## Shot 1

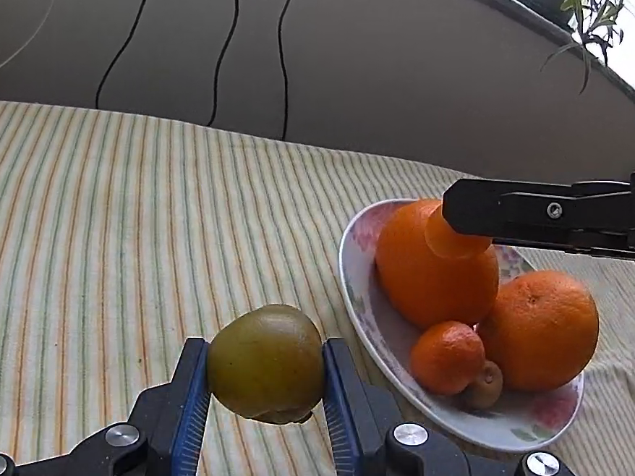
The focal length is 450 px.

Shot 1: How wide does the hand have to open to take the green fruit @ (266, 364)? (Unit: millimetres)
30 mm.

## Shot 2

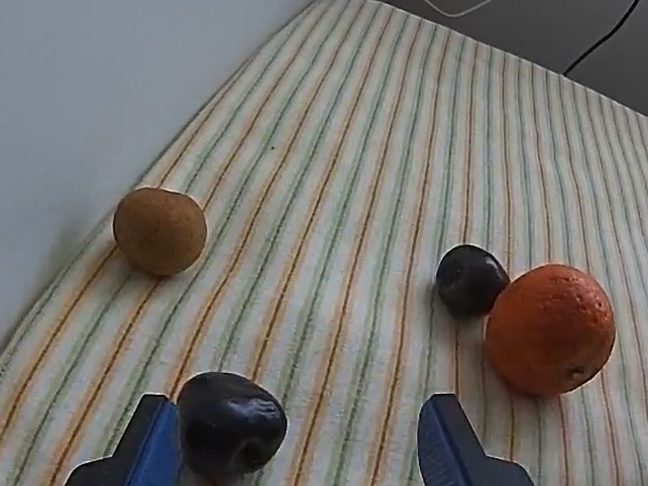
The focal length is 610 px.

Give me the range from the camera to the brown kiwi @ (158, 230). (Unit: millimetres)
167 mm.

